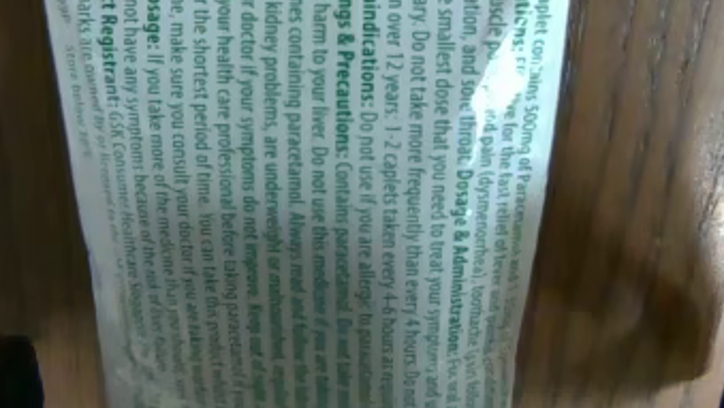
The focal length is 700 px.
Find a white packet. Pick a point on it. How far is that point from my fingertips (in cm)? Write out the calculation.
Where the fingertips would meet: pixel (378, 401), depth ≈ 9.5 cm
White packet: pixel (308, 60), depth ≈ 6.1 cm
Forward = object depth − fingertip depth = 6.1 − 9.5 = -3.4 cm
Right of the fingertips ≈ -0.6 cm
Down from the fingertips ≈ -4.2 cm
Total distance = √(forward² + right² + down²) = √((-3.4)² + (-0.6)² + (-4.2)²) = 5.4 cm
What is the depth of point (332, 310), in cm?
6.8
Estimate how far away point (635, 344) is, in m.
0.102
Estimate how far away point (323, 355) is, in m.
0.069
